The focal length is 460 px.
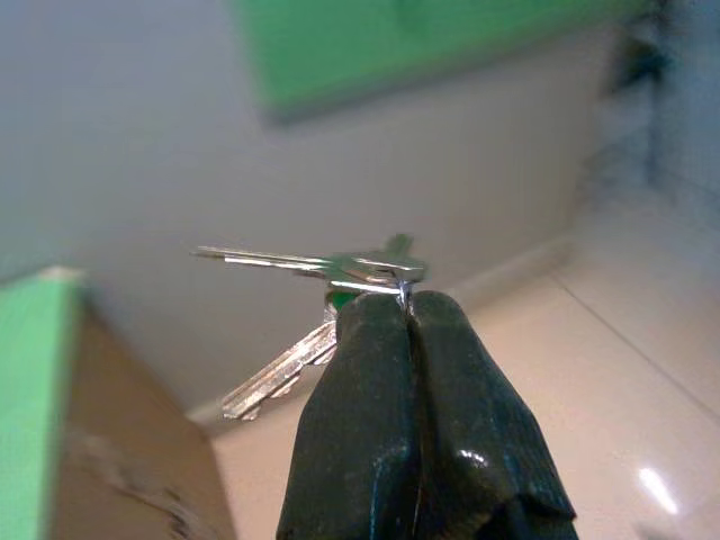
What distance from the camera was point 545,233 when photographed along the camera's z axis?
897mm

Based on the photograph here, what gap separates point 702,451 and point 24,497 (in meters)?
0.962

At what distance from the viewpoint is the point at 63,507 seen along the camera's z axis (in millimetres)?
373

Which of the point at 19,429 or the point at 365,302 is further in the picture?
the point at 19,429

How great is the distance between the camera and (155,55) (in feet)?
1.532

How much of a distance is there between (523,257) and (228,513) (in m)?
0.729

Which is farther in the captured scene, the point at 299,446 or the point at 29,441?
the point at 29,441

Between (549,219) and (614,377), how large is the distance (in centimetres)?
33.2

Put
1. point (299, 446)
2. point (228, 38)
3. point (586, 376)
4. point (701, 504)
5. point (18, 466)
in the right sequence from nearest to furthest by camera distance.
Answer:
point (299, 446) → point (18, 466) → point (228, 38) → point (701, 504) → point (586, 376)

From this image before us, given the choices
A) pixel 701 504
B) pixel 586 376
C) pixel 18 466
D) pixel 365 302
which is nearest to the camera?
pixel 365 302

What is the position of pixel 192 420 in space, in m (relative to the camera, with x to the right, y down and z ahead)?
(-0.317, 0.272, 0.852)

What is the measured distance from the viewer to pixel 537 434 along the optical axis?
61mm

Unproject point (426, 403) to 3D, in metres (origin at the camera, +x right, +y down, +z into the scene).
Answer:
(0.009, 0.018, 0.064)

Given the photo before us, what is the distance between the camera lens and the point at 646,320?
3.157 feet

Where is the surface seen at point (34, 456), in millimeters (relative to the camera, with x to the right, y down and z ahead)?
(-290, 160, 402)

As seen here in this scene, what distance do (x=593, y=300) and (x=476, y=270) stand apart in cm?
32.6

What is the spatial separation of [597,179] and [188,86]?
2.418 ft

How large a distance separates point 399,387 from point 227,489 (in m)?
0.916

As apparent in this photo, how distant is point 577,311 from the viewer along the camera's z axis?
3.289 ft

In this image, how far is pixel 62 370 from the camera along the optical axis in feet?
1.549

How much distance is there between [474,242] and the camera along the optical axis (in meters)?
0.838

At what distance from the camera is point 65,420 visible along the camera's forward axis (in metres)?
0.434

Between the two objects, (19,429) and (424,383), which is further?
(19,429)
